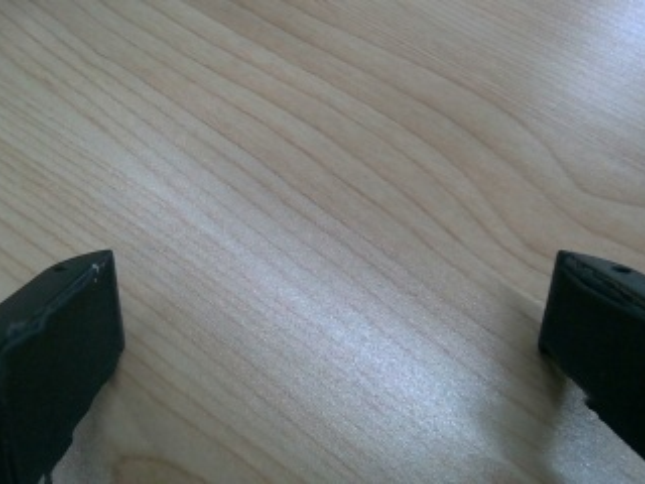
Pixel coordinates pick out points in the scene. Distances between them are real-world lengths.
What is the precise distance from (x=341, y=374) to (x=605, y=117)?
108 millimetres

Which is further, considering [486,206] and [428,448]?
[486,206]

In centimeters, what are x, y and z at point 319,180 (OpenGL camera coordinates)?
(-0.1, 1.6, -11.7)

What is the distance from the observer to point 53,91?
4.98 inches

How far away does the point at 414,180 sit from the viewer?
119 mm

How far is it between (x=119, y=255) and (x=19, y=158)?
0.146 feet

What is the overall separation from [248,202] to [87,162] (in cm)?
4.7

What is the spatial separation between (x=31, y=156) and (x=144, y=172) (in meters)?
0.033

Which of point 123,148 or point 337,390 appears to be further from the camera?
point 123,148

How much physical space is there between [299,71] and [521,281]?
0.285 feet

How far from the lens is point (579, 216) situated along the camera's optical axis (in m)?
0.117

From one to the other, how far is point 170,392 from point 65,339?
3.4 cm

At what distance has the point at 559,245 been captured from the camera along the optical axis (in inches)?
4.43

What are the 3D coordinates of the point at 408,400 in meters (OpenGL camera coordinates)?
(0.018, -0.033, -0.094)

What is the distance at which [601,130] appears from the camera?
0.429 feet

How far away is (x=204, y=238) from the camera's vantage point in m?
0.107

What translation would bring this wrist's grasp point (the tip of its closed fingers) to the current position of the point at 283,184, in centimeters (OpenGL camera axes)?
(-1.1, 2.2, -0.3)

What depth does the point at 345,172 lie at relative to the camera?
11.9cm

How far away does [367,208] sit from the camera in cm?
11.4

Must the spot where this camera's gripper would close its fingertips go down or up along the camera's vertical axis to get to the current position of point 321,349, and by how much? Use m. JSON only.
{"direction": "down", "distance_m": 0.017}

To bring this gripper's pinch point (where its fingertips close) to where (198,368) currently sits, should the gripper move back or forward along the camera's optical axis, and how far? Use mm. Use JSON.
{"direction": "back", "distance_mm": 19}

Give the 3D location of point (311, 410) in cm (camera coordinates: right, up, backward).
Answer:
(-0.2, -3.5, -9.1)

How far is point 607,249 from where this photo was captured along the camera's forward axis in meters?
0.113

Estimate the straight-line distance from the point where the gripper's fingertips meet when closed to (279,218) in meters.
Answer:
0.017

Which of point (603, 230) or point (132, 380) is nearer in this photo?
point (132, 380)
